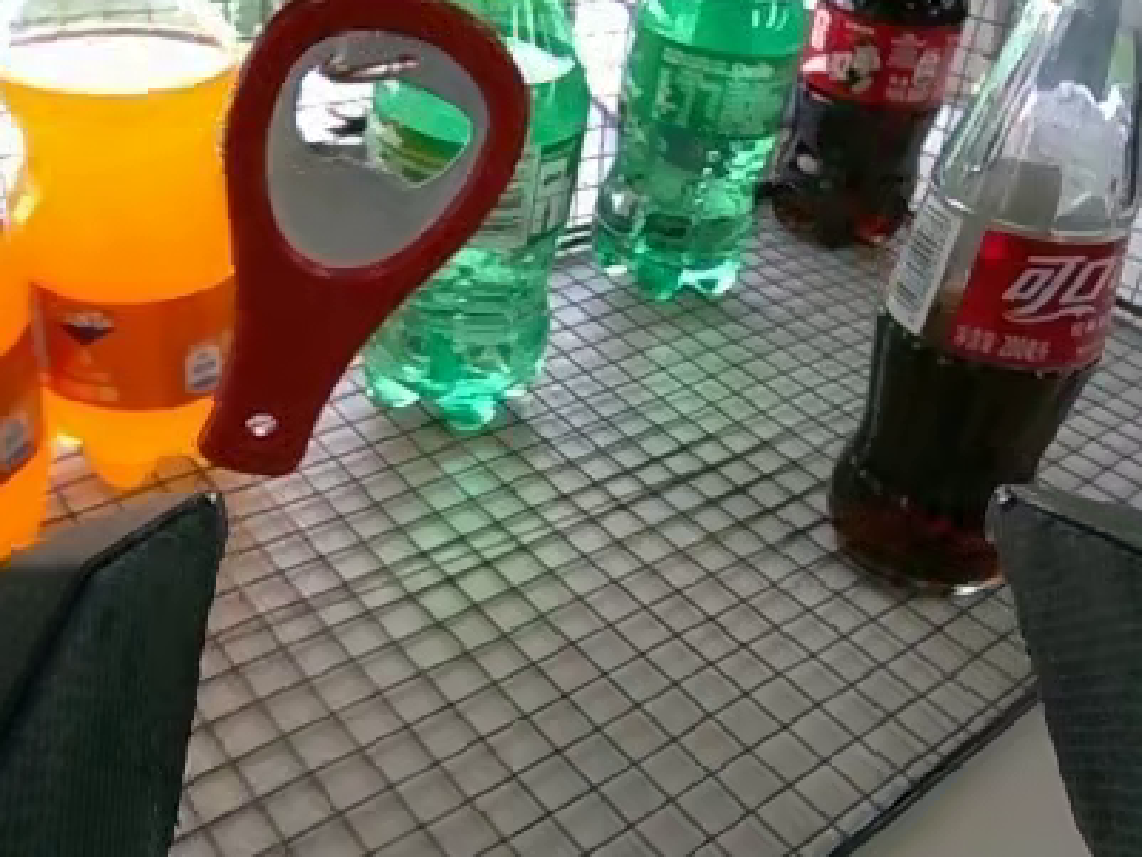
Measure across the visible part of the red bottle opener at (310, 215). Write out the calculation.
Real span: about 4.2 cm
Opposite edges: (225, 151), (409, 290)
Span in the image = sqrt((409 - 225)^2 + (290 - 151)^2) = 231 px
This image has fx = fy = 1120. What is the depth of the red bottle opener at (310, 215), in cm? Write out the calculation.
Depth = focal length * real span / span in the image = 1120 * 4.2 / 231 = 20.4 cm
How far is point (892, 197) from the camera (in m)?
0.483
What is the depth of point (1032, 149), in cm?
25.8
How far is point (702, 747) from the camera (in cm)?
26.2
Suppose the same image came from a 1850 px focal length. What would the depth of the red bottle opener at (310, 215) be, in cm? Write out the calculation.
Depth = focal length * real span / span in the image = 1850 * 4.2 / 231 = 33.6 cm
